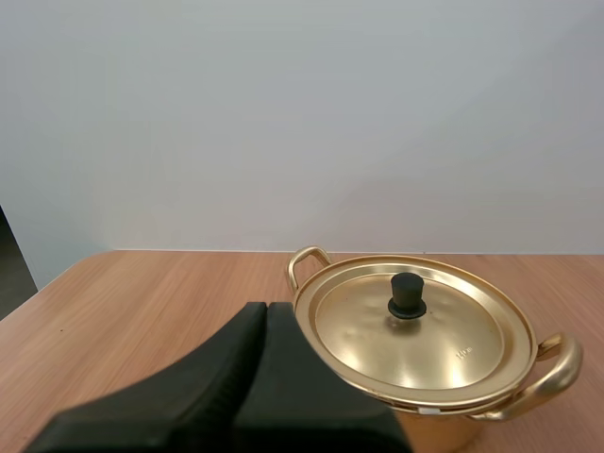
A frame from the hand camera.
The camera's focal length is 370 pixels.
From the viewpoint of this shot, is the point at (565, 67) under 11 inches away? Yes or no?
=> no
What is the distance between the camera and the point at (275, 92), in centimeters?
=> 43.2 centimeters
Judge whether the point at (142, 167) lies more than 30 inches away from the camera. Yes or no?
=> no
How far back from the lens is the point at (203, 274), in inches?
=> 18.3 inches
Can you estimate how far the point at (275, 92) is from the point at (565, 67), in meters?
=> 0.327 meters
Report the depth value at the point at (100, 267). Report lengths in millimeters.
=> 484 millimeters
